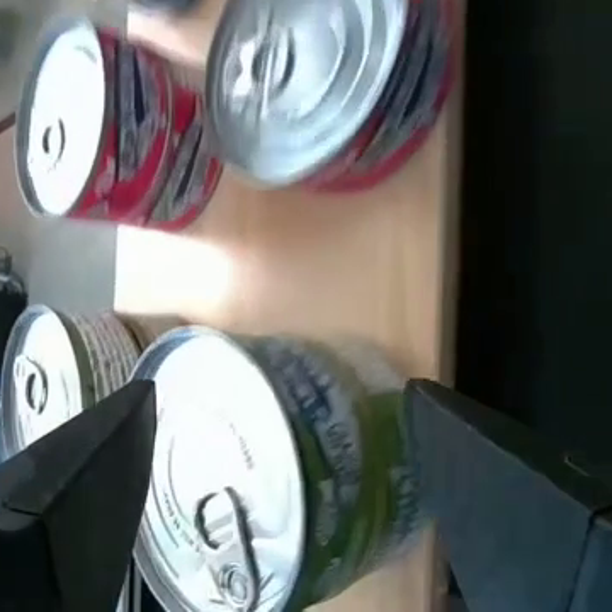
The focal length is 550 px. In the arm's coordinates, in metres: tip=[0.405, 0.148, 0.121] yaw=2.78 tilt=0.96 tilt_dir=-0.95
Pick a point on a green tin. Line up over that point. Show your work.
Green tin: pixel (267, 468)
Where the gripper would land: (540, 394)
Offset right in the picture ≈ -0.021 m
Offset up in the picture ≈ -0.015 m
Picture right, in the arm's axes = (cos(yaw), sin(yaw)) = (cos(2.78), sin(2.78)) = (-0.935, 0.354)
Picture up, in the arm's axes = (-sin(yaw), cos(yaw)) = (-0.354, -0.935)
Move = offset right × picture right + offset up × picture up = -0.021 × (-0.935, 0.354) + (-0.015) × (-0.354, -0.935) = (0.025, 0.007) m
Target = tip + move = (0.405, 0.148) + (0.025, 0.007) = (0.430, 0.155) m
Length of the move = √(0.025² + 0.007²) = 0.026 m
Lined up before the move (within 0.02 m)? 0.026 ≥ 0.02, so no
